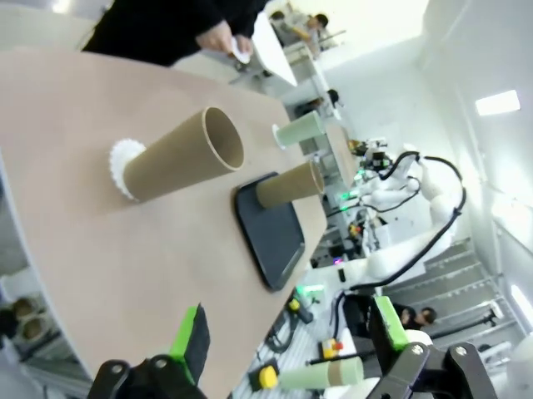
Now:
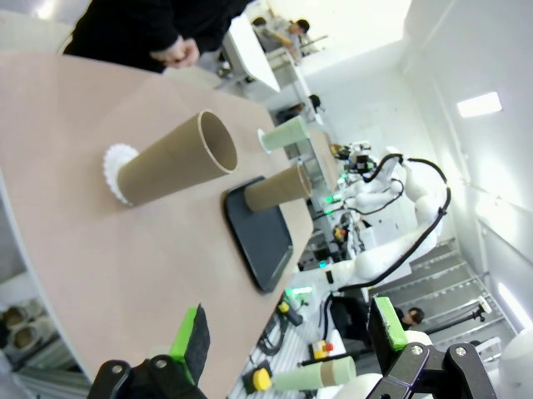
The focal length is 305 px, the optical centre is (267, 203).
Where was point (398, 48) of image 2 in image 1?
[417, 44]
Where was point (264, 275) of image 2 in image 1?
[273, 273]
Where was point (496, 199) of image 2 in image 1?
[512, 201]
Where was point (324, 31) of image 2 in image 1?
[342, 26]
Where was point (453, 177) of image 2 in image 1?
[470, 176]
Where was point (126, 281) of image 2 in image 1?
[129, 278]
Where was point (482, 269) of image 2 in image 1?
[496, 270]
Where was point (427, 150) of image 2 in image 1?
[445, 148]
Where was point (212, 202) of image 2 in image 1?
[222, 198]
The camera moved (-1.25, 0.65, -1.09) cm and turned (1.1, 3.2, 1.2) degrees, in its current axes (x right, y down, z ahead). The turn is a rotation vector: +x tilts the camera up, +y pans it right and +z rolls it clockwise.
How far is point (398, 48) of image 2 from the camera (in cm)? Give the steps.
In image 1: (417, 44)
Lens distortion: too large to triangulate
Depth by eye ~ 397.1 cm
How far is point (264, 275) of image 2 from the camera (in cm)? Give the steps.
In image 1: (273, 273)
Lens distortion: small
Without the rotation = (273, 273) rotated by (-1.1, -3.2, -1.2) degrees = (257, 279)
Shift in x = 257 - 264 = -7 px, too small to triangulate
Depth by eye ~ 72.3 cm
